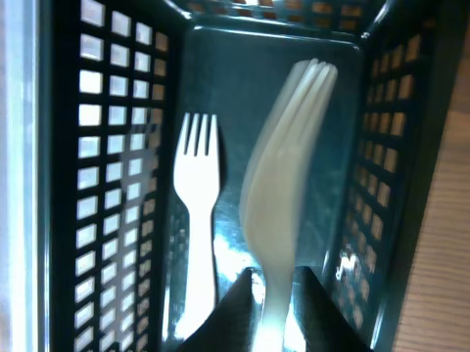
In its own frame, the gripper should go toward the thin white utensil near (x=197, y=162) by 5 centimeters to the left and 0 centimeters up.
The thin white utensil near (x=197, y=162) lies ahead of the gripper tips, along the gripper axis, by 10 centimeters.
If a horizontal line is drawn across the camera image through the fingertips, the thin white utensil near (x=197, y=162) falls above it.
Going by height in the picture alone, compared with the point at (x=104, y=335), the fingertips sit higher.
